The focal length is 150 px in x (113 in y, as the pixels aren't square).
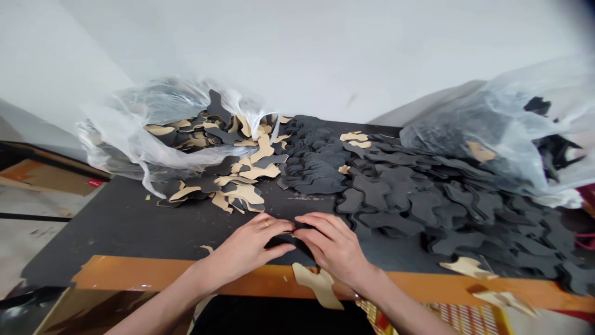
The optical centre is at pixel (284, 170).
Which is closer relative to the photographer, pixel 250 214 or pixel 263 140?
pixel 250 214

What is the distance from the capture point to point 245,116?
0.344 m

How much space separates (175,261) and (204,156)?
23.6cm

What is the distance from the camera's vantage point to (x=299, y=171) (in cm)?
34.2

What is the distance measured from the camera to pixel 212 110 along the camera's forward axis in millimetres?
351

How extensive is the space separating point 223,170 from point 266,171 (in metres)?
0.100

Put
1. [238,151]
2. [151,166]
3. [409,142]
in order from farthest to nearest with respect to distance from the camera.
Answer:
[409,142], [238,151], [151,166]

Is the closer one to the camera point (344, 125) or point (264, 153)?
point (264, 153)

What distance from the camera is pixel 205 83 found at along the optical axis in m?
0.338

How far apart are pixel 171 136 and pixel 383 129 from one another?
2.084 ft

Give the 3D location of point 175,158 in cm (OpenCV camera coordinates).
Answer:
(-19.1, -2.9, 25.6)

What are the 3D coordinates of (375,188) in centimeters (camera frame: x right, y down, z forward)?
(18.3, 4.7, 29.6)

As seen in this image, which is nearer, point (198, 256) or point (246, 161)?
point (198, 256)

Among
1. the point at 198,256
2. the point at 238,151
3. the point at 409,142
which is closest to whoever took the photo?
the point at 198,256

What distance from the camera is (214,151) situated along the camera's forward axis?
0.322m

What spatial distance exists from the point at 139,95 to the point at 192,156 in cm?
16.8

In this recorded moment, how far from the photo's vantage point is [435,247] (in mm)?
278

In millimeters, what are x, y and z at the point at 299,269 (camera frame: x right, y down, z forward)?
(24, 222, 249)

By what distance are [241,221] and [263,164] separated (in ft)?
0.559

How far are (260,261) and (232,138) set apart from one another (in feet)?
1.072

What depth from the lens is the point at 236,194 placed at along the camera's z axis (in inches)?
11.45

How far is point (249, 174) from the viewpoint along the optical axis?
0.322 m

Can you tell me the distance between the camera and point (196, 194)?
0.299 meters
